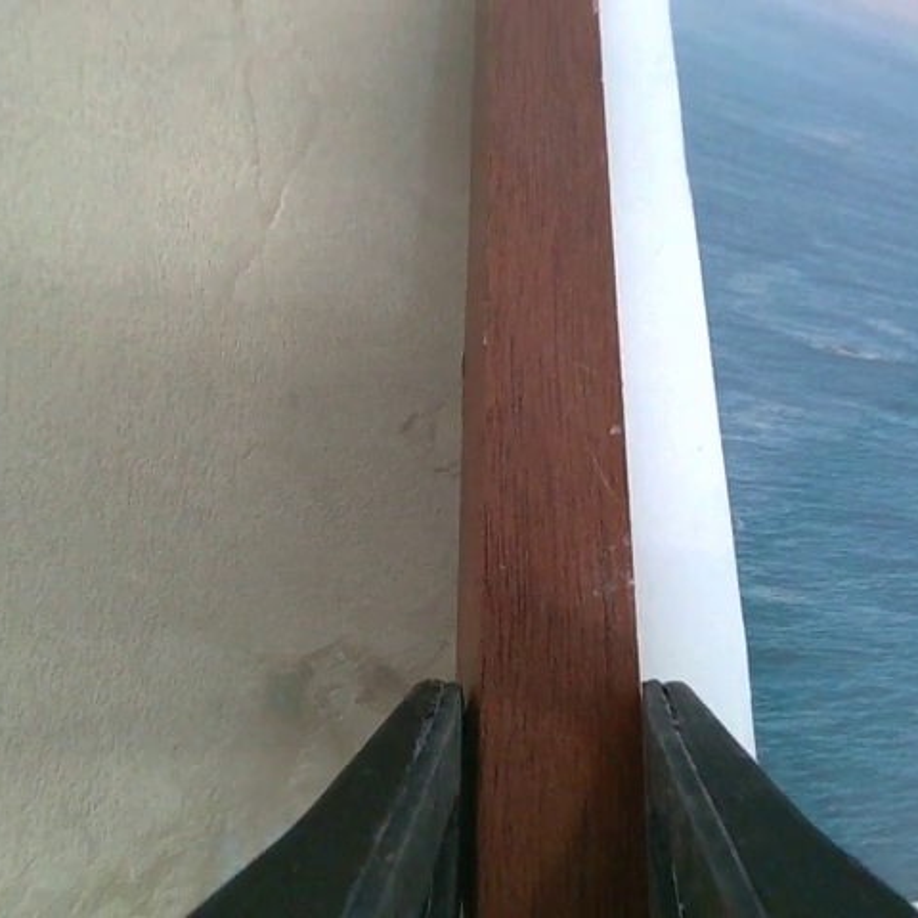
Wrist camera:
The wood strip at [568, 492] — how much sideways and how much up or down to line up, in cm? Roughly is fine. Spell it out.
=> right by zero centimetres, then up by two centimetres
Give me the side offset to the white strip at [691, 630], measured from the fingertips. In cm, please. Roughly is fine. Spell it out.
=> right by three centimetres
